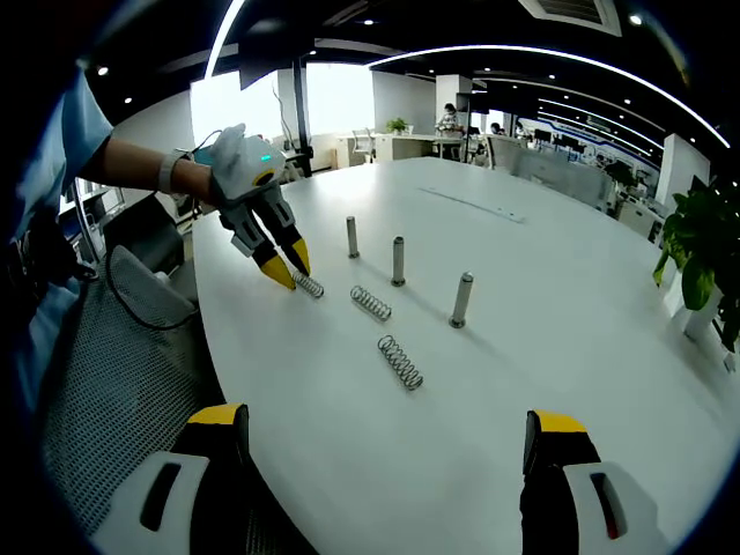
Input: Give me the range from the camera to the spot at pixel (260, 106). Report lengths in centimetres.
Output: 267.8cm
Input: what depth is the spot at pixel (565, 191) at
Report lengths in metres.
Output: 0.743m
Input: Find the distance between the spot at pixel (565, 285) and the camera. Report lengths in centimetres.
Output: 28.2cm
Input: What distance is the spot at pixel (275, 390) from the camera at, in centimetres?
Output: 18.3cm
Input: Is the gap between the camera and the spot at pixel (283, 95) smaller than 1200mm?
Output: No
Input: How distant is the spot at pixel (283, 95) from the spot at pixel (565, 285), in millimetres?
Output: 4377mm
